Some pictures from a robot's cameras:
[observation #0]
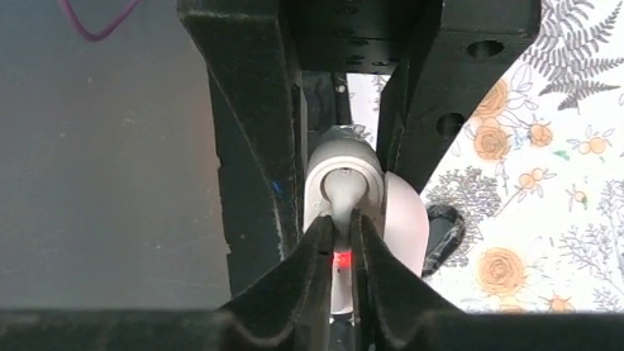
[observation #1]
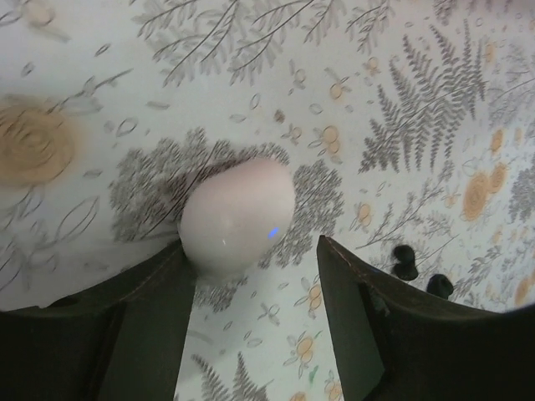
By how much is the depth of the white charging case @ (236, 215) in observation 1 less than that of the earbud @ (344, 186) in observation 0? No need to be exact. 0.02 m.
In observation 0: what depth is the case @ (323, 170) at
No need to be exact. 0.15 m.
